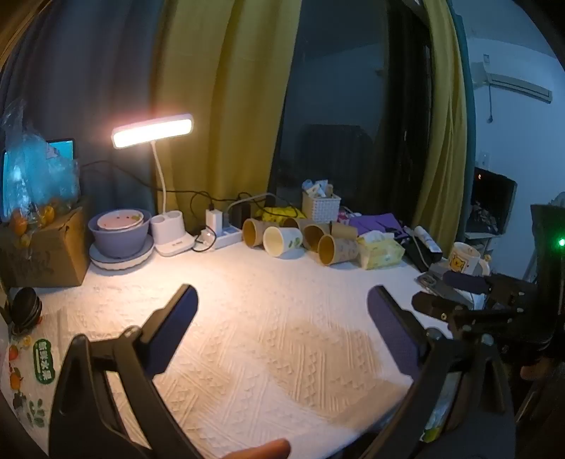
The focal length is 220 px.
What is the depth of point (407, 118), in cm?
97.0
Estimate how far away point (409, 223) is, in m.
1.124
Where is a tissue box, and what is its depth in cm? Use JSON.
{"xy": [379, 254], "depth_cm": 48.9}
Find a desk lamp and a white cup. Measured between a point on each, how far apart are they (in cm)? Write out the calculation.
Desk lamp: at (171, 238), depth: about 50.5 cm
White cup: at (279, 241), depth: about 51.7 cm
Gap across the image: about 27.7 cm
Depth gap = 51.7 - 50.5 = 1.2 cm
Distance = sqrt(gap across the image^2 + depth gap^2) = sqrt(27.7^2 + 1.2^2) = 27.7 cm
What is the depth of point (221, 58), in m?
0.423
